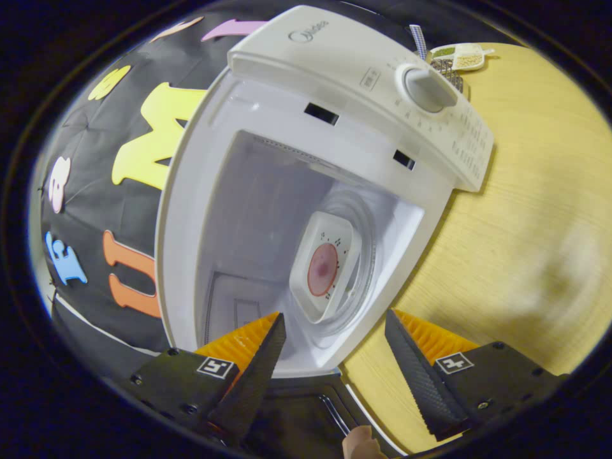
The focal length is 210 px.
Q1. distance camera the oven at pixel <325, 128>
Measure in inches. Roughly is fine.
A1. It's 5 inches away.

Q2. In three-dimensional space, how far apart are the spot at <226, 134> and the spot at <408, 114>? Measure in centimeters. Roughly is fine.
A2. About 12 centimeters apart.

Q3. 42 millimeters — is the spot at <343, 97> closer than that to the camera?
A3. no

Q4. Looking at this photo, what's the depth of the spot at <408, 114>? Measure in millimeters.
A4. Depth: 97 millimeters.

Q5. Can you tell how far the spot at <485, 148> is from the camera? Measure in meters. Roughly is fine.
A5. Roughly 0.12 meters from the viewpoint.

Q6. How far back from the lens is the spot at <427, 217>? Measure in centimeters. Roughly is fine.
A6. About 17 centimeters.

